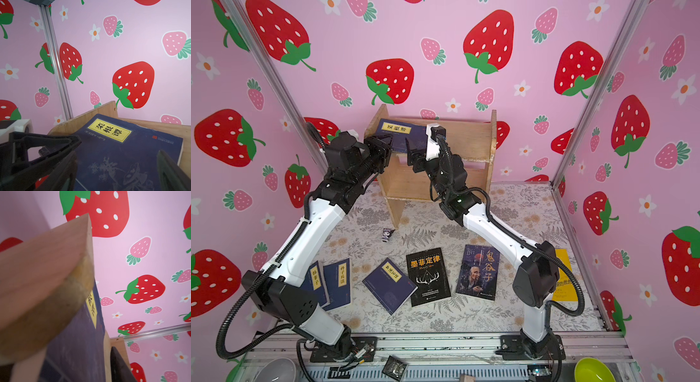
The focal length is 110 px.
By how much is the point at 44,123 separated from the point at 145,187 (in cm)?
59.0

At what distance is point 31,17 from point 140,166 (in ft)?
2.442

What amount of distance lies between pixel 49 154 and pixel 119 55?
1.276 ft

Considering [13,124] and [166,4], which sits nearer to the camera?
[13,124]

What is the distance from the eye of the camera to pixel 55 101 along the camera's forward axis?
26.25 inches

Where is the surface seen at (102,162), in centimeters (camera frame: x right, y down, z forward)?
(1.1, 9.0, 16.1)

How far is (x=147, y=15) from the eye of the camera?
0.331m

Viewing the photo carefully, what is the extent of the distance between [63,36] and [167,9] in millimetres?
492

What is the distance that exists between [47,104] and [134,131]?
0.541 m

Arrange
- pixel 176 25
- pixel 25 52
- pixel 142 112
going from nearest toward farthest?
pixel 176 25
pixel 142 112
pixel 25 52

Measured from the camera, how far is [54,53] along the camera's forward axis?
0.658 m

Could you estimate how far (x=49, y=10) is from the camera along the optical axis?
2.101 ft

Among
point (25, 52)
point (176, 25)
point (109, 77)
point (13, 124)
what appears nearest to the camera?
point (13, 124)

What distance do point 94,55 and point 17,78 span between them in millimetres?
345

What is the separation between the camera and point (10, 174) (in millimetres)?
104

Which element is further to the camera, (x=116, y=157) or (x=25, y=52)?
(x=25, y=52)

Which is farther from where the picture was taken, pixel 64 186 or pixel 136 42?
pixel 136 42

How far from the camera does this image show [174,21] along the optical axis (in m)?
0.285

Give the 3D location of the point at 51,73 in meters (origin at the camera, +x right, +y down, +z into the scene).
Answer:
(-0.230, -0.110, 0.662)

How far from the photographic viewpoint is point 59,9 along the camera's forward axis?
0.599 meters

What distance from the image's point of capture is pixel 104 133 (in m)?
0.213

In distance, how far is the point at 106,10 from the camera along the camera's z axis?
429mm

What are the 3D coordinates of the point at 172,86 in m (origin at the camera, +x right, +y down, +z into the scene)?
(0.249, -0.026, 0.321)
